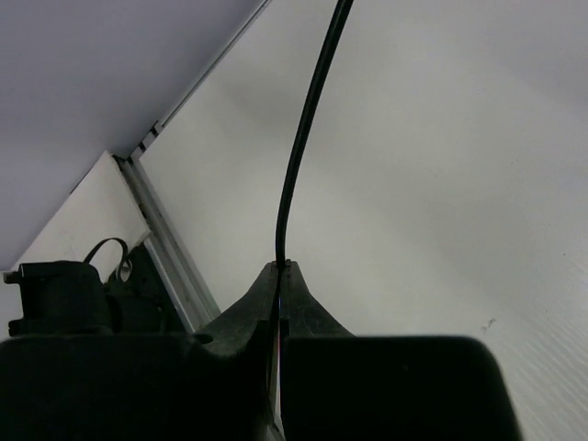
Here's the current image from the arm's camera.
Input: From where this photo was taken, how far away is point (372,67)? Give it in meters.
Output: 0.358
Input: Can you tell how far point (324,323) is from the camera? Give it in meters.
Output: 0.084
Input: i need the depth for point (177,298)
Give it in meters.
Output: 0.406
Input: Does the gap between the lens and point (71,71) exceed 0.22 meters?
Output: yes
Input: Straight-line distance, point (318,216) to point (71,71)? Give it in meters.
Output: 0.375
